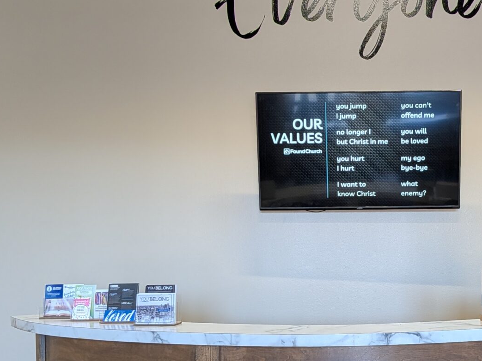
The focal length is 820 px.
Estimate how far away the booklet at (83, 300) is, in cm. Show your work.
Opposite edges: (83, 284), (82, 320)
Real span ~ 14.4 cm
Span in pixels = sqrt((83 - 82)**2 + (320 - 284)**2) = 36 px
Distance = focal length * real span / span in pixels = 820 * 14.4 / 36 = 328.0 cm
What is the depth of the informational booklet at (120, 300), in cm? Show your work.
Opposite edges: (120, 283), (120, 323)
Real span ~ 15.1 cm
Span in pixels = 323 - 283 = 40 px
Distance = focal length * real span / span in pixels = 820 * 15.1 / 40 = 309.6 cm
